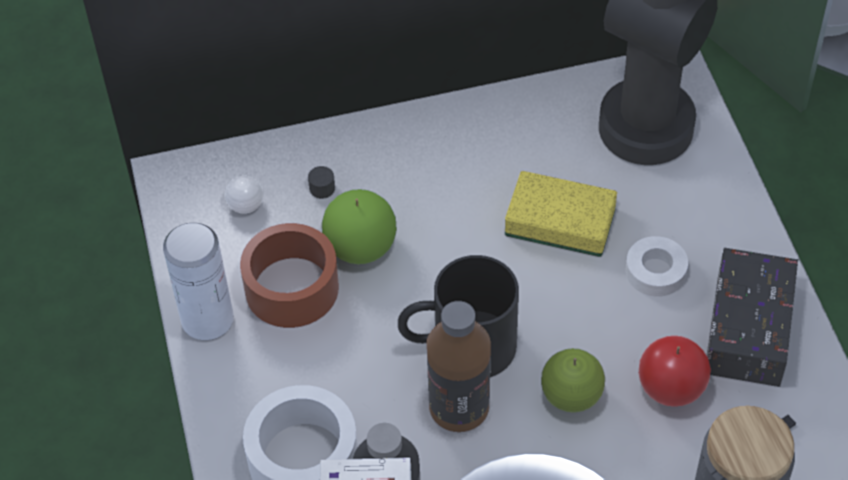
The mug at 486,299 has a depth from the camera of 168 cm.
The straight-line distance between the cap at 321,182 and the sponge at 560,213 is 25 cm.
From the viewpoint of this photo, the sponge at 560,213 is 174 cm away.
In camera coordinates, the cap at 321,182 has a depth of 178 cm.
